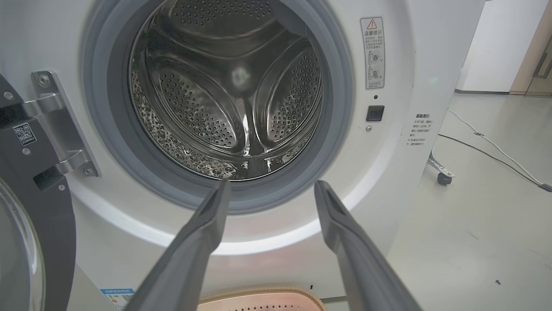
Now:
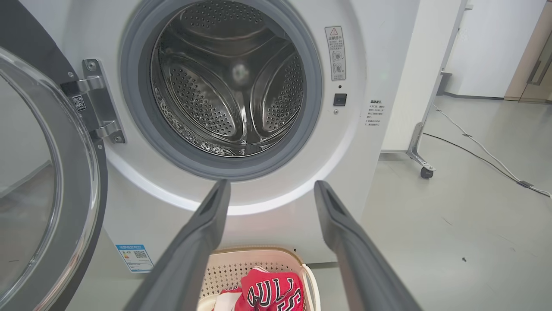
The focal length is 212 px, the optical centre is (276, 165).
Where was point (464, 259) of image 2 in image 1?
[497, 282]
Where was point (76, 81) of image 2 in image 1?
[20, 104]
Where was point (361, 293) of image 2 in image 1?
on the gripper
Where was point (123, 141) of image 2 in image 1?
[96, 174]
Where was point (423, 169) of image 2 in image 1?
[440, 175]
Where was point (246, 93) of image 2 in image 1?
[248, 100]
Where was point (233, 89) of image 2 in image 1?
[233, 95]
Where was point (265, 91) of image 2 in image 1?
[270, 97]
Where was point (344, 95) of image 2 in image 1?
[380, 107]
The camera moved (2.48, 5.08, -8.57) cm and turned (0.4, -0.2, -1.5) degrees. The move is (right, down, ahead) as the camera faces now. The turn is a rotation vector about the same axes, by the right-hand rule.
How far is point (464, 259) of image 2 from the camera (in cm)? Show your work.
In image 1: (497, 282)
Lens distortion: too large to triangulate
Estimated depth: about 63.1 cm
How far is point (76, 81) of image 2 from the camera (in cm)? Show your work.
In image 1: (20, 104)
Lens distortion: too large to triangulate
Estimated depth: about 28.2 cm
